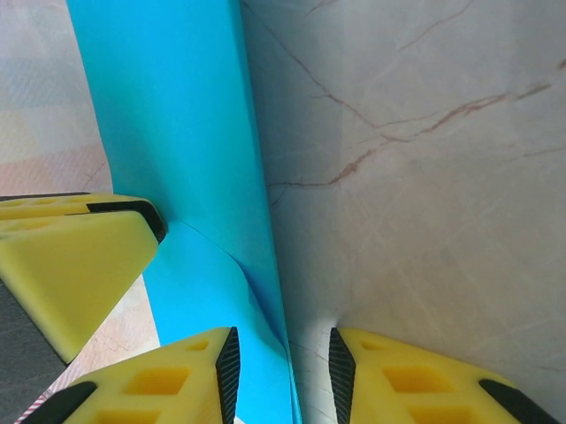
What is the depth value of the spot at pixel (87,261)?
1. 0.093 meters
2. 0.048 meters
1.
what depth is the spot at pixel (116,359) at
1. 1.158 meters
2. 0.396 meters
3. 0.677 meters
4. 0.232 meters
4.
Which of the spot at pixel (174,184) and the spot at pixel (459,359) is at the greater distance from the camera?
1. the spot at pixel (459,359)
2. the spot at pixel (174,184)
2.
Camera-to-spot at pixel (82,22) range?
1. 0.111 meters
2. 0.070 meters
1.
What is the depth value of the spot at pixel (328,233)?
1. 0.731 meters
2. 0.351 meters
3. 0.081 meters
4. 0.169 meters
3.
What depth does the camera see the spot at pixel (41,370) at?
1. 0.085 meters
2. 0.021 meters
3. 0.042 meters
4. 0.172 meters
1.
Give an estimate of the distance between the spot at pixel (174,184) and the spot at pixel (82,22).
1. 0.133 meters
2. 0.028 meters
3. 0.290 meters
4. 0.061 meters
4.
